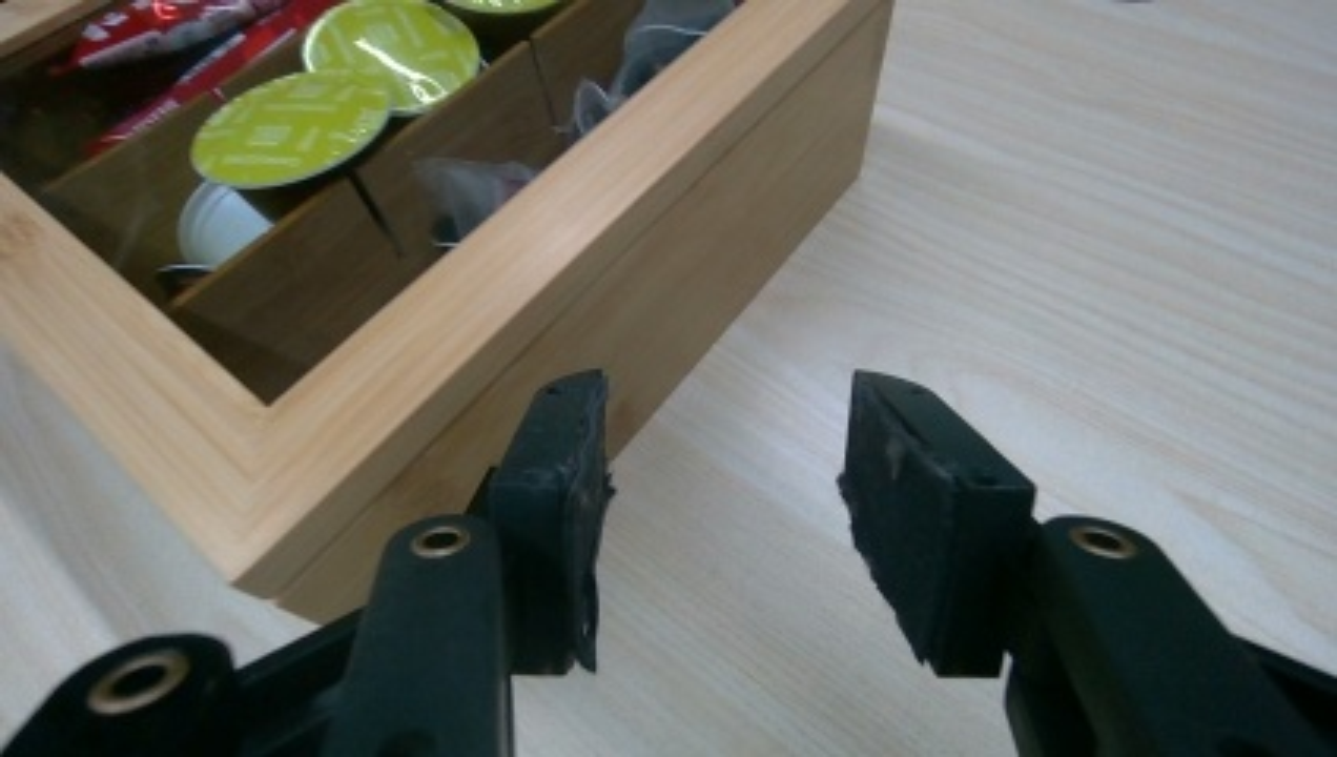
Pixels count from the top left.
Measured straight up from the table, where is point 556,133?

It's 4 cm up.

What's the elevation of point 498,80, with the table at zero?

It's 7 cm up.

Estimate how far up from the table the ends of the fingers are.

The drop is 9 cm.

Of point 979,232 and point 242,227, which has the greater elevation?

Point 242,227 is higher.

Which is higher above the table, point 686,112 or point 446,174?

Point 686,112 is higher.

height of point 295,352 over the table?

Its height is 4 cm.

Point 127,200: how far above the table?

Its height is 6 cm.

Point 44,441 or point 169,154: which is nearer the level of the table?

It's point 44,441.

